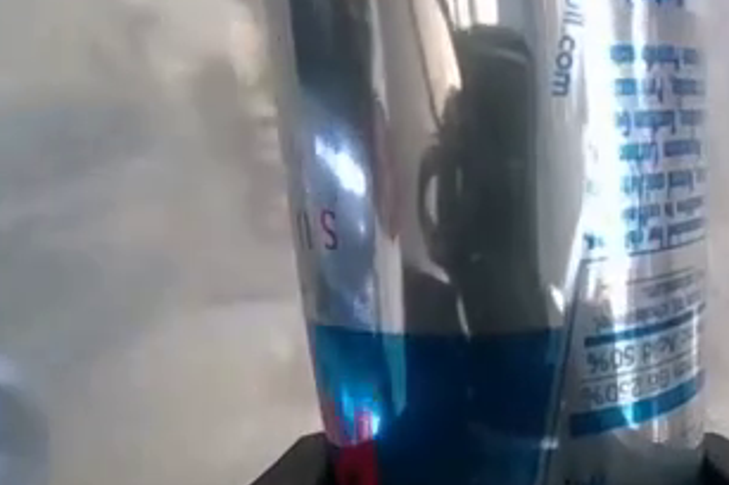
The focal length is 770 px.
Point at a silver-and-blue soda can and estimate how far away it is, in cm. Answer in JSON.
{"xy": [495, 93], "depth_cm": 7.1}
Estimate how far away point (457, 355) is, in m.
0.077
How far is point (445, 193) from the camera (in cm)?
7.4
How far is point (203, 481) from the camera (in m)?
0.207
